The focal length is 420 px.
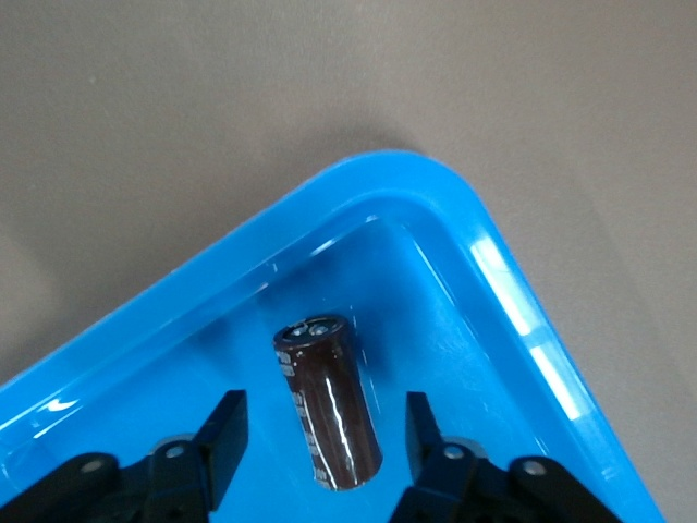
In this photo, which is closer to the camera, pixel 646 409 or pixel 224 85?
pixel 224 85

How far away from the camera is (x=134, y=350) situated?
14.4cm

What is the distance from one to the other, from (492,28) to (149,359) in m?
0.183

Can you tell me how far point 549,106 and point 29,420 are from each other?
8.91 inches

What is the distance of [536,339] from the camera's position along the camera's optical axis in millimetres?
139

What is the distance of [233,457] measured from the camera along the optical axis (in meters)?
0.140

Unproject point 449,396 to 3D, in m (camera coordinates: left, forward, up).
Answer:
(-0.041, 0.179, -0.055)

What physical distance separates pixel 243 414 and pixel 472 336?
0.094m

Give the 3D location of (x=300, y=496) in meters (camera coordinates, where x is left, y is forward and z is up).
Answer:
(0.024, 0.190, -0.104)

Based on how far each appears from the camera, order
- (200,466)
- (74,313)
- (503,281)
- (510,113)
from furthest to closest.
(74,313)
(510,113)
(503,281)
(200,466)

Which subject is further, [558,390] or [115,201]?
[115,201]

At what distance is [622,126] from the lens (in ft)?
0.512

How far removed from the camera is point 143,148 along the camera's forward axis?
0.534 feet

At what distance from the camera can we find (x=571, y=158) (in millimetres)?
159

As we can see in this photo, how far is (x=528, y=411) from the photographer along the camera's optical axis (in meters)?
0.171

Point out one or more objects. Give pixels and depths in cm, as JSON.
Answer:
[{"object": "capacitor", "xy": [327, 404], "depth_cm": 15.2}]

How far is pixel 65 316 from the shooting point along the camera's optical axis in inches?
6.99

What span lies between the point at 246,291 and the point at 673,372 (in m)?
0.180
